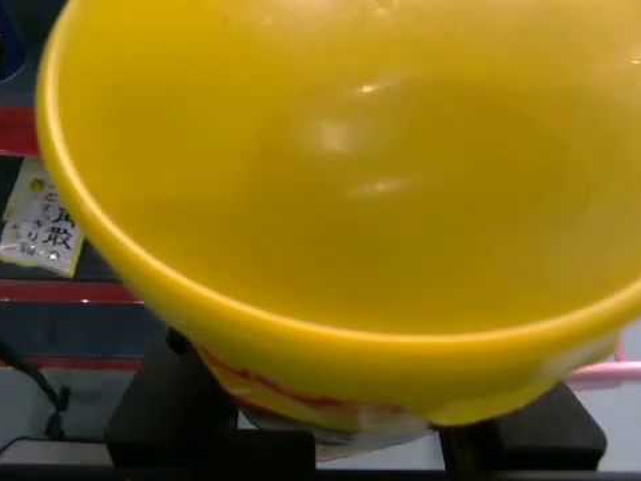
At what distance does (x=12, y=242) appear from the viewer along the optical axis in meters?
0.658

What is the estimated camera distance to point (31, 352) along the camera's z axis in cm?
98.3

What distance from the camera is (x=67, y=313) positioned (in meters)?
1.021

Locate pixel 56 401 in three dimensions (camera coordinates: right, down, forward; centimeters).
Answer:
(-65.2, 39.8, 103.1)

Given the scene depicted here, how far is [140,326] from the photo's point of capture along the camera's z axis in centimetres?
104.2

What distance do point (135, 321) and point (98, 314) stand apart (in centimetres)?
9.2

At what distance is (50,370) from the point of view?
1058mm

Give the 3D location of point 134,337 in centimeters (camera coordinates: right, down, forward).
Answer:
(-45.6, 23.6, 103.3)

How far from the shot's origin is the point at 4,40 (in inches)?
11.63

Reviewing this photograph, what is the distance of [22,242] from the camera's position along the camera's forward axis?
66.0 centimetres

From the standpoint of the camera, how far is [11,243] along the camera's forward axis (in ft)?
2.158

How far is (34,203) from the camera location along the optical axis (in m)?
0.683

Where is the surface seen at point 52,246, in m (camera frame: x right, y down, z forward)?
(-0.430, 0.010, 0.669)

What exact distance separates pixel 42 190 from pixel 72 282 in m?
0.166
